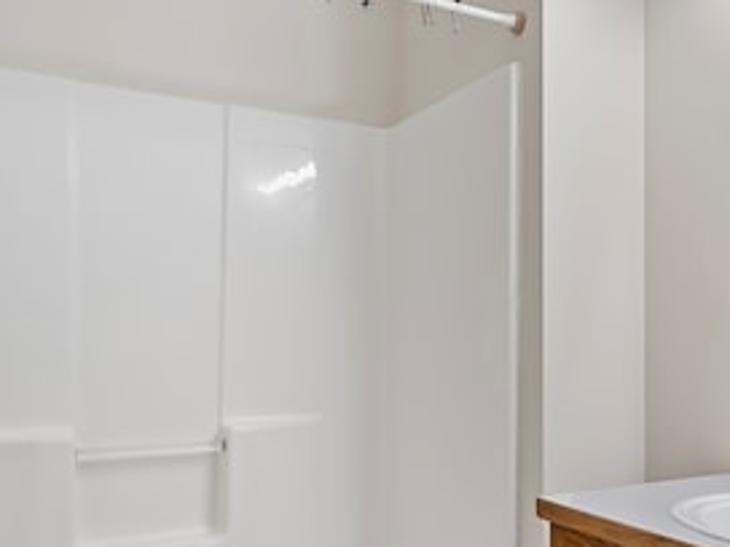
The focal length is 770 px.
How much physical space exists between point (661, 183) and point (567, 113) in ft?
1.05

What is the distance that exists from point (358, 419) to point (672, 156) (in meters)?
1.36

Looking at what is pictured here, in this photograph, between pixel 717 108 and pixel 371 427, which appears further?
pixel 371 427

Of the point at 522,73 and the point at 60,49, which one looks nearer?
the point at 522,73

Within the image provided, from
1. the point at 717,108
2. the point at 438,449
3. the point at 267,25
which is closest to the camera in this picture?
the point at 717,108

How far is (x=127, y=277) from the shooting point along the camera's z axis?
8.06ft

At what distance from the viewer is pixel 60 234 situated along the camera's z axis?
94.4 inches

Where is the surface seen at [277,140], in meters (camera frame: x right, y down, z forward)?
(-0.26, -0.42, 2.65)

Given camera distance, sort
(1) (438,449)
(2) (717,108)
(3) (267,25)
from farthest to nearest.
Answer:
(3) (267,25) → (1) (438,449) → (2) (717,108)

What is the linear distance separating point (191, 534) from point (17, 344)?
2.42 ft

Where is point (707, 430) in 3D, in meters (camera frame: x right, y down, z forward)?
(0.86, 0.40, 1.78)

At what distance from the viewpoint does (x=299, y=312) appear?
2.63 meters

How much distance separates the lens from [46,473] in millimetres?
2305

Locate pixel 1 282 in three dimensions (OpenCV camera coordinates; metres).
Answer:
(-0.96, 0.04, 2.34)

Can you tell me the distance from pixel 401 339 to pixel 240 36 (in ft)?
3.74

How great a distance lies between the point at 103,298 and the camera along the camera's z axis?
2428 mm

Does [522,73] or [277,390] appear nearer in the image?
[522,73]

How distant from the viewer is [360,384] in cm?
268

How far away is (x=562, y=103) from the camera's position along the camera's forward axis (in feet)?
6.45

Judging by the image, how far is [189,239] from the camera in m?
2.53

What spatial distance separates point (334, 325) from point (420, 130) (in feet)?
2.35

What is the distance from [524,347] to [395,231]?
851 millimetres

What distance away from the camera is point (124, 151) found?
2.49m
